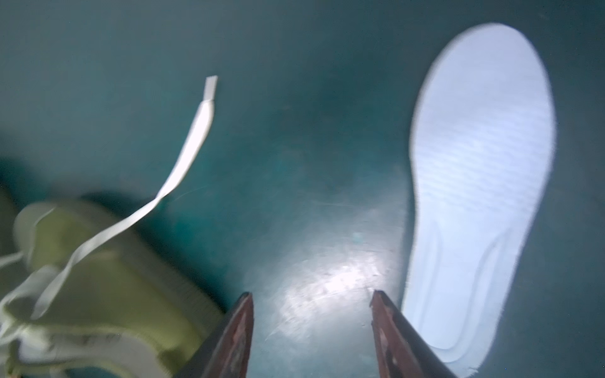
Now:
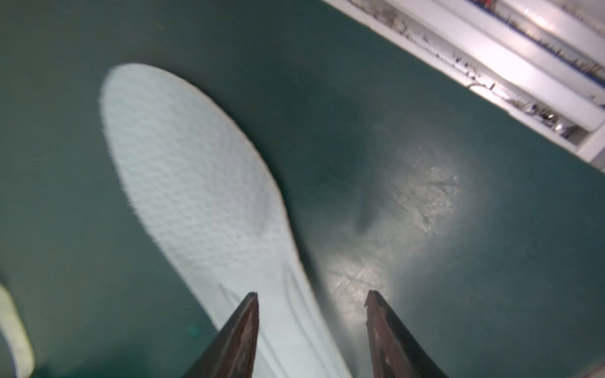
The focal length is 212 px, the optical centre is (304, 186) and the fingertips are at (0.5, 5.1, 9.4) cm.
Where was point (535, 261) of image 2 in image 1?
out of view
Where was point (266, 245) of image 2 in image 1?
[501, 207]
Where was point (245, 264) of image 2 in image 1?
[470, 212]
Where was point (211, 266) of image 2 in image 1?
[441, 198]
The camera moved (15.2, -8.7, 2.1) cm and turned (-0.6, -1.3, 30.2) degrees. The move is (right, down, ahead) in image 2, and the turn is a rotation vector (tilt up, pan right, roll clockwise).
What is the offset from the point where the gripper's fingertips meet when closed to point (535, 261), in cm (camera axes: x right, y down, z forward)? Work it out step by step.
In image 1: out of view, so can't triangulate
Depth ≈ 11.1 cm
Right of the camera ≈ 12.1 cm
Down from the camera ≈ 3.7 cm
Offset = (right, down, depth) - fingertips = (12.1, 3.7, 11.1) - (0.5, 5.1, 9.4) = (11.6, -1.4, 1.7) cm
Between the fingers? no
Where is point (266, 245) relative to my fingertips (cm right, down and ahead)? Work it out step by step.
In image 1: (501, 207)
Lens distortion: small
Corrected for the turn = (501, 207) rotated by (0.6, 1.3, -30.2) degrees = (493, 100)
Shift in x = 493 - 266 = 227 px
Pixels from centre = 493 - 304 = 189 px
Depth = (focal length · move right - pixels from centre · move ahead) / shift = (212 · 15.2 - 189 · 2.1) / 227 = (3222.4 - 396.9) / 227 = 2825.5 / 227 = 12.4 cm
Right of the camera ≈ -2.2 cm
Down from the camera ≈ 3.2 cm
Offset = (right, down, depth) - fingertips = (-2.2, 3.2, 12.4) - (0.5, 5.1, 9.4) = (-2.7, -1.9, 3.0) cm
Between the fingers? no
